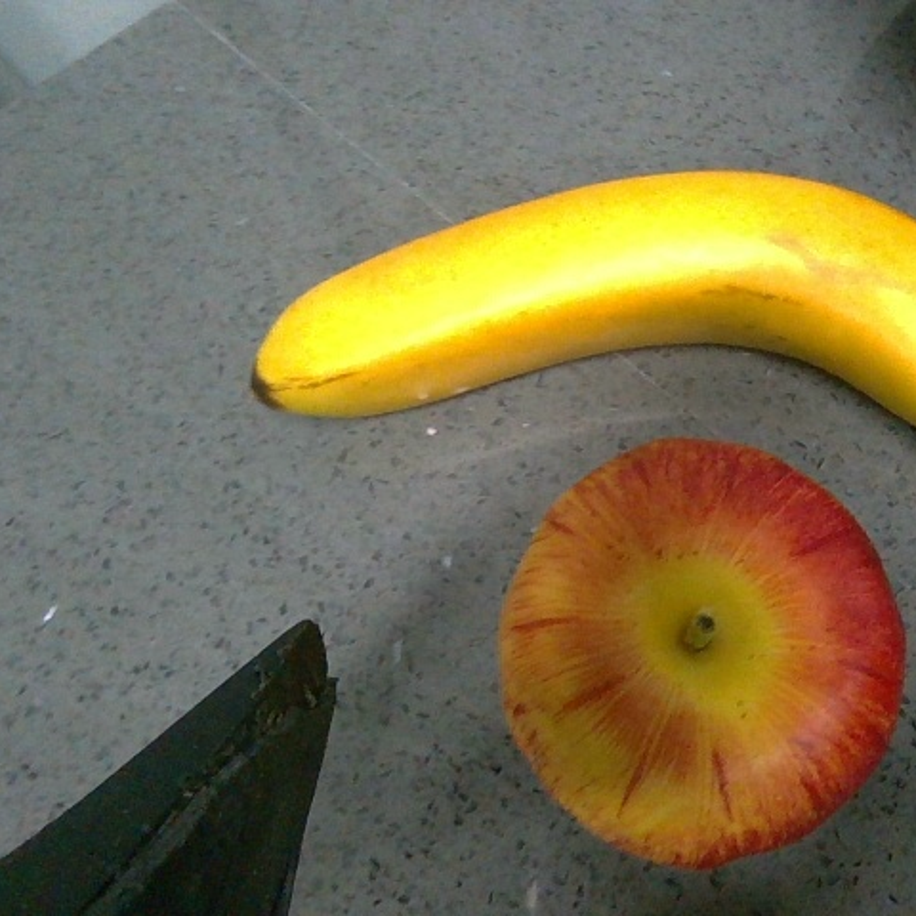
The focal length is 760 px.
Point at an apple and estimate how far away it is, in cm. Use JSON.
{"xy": [703, 630], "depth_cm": 11.0}
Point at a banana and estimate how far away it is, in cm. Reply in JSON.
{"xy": [800, 268], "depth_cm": 16.8}
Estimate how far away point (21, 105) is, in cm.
28.9
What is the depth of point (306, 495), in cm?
20.0
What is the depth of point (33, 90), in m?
0.293
